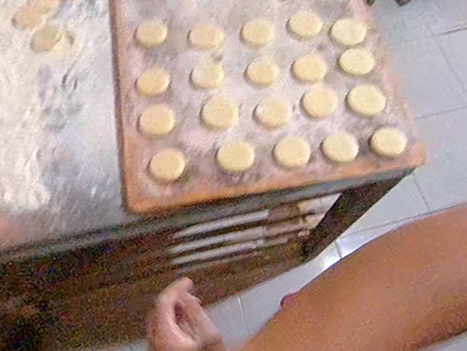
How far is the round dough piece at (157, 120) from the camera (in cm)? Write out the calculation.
Endpoints: (138, 120), (176, 120)
Actual size: about 5.7 cm
Size in pixels = 176 - 138 = 38 px
Focal length: about 380 px
Distance = focal length * actual size / size in pixels = 380 * 5.7 / 38 = 57.0 cm
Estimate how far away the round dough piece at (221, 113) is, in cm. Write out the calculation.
Endpoints: (200, 114), (238, 114)
Actual size: about 5.8 cm
Size in pixels = 238 - 200 = 38 px
Distance = focal length * actual size / size in pixels = 380 * 5.8 / 38 = 58.0 cm
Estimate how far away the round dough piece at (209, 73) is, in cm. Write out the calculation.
Endpoints: (190, 75), (225, 75)
Actual size: about 5.5 cm
Size in pixels = 225 - 190 = 35 px
Distance = focal length * actual size / size in pixels = 380 * 5.5 / 35 = 59.7 cm
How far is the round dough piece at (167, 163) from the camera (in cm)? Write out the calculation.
Endpoints: (148, 165), (185, 165)
Actual size: about 5.4 cm
Size in pixels = 185 - 148 = 37 px
Distance = focal length * actual size / size in pixels = 380 * 5.4 / 37 = 55.5 cm
